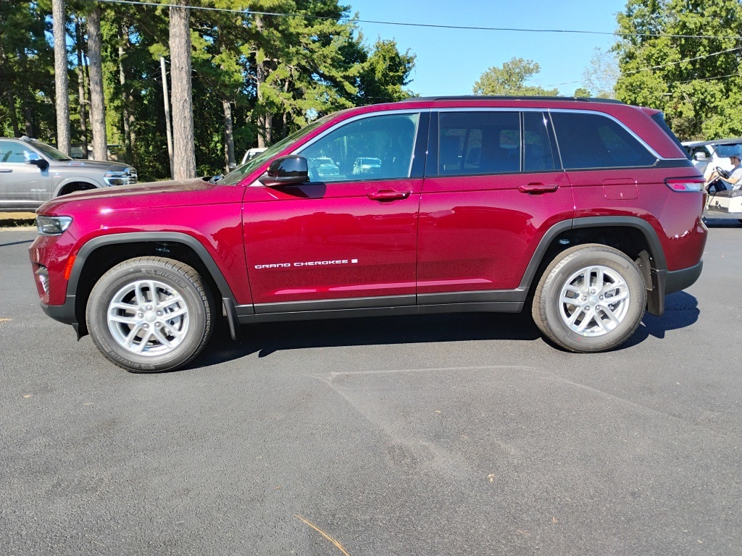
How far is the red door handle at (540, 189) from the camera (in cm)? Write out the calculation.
Opposite edges: (518, 188), (558, 188)
Actual size ≈ 26.3 cm
Size in the image = 558 - 518 = 40 px
Focal length ≈ 600 px
Depth = focal length · actual size / size in the image = 600 · 26.3 / 40 = 394.5 cm
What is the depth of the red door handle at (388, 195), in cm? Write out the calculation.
Opposite edges: (367, 195), (409, 195)
Actual size ≈ 26.6 cm
Size in the image = 409 - 367 = 42 px
Depth = focal length · actual size / size in the image = 600 · 26.6 / 42 = 380.0 cm
